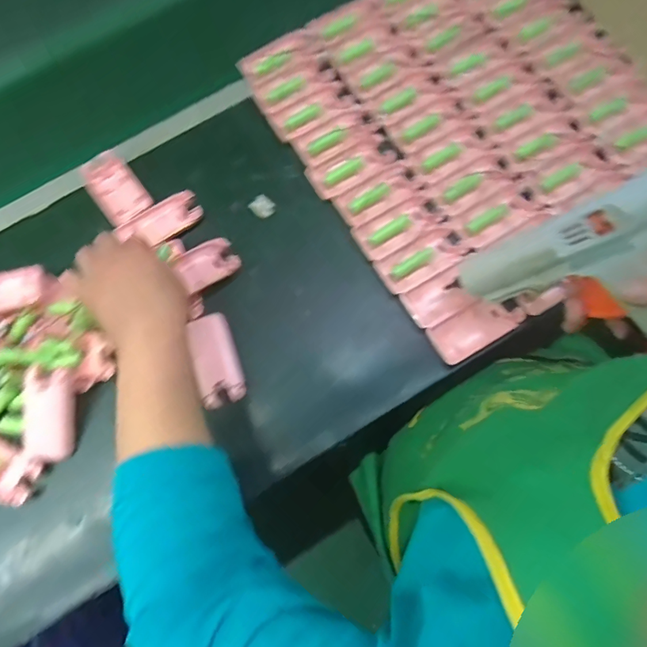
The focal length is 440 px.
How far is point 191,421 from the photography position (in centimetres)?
35.5

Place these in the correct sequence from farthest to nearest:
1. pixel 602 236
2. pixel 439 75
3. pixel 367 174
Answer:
pixel 439 75 → pixel 367 174 → pixel 602 236

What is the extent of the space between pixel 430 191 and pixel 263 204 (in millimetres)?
192

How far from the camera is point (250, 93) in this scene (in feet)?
1.767

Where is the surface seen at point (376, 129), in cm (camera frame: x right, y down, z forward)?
(6.2, -22.8, 51.5)

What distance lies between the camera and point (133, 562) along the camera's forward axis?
0.295 meters

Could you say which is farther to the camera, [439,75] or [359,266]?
[439,75]

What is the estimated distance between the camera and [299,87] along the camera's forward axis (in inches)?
21.05

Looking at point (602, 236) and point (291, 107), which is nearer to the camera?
point (602, 236)

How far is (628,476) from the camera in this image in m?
0.251

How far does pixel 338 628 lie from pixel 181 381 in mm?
211

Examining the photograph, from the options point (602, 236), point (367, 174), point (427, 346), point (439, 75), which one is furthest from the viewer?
point (439, 75)

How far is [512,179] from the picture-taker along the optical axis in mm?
493

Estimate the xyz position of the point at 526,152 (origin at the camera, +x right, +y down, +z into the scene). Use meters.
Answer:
(0.218, -0.184, 0.470)

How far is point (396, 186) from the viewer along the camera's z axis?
501 millimetres

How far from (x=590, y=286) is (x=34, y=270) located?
547 millimetres

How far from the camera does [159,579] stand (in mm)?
284

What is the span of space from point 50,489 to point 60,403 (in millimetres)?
95

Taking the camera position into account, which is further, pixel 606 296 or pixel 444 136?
pixel 444 136

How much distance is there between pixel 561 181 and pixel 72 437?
0.590m

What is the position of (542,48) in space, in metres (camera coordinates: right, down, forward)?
(0.302, -0.379, 0.606)

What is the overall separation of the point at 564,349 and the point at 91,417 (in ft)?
1.836

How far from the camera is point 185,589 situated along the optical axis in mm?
278
